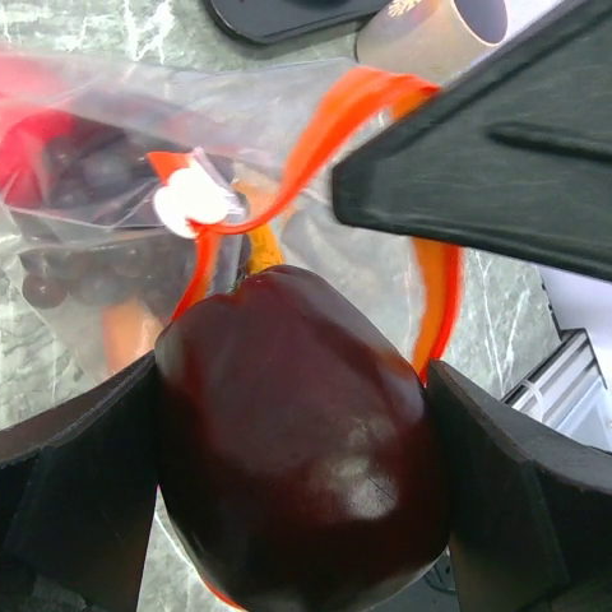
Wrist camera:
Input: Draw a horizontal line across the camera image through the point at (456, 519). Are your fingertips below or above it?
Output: above
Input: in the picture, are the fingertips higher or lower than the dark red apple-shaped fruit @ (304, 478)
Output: higher
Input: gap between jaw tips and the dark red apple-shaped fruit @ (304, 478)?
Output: 5.7cm
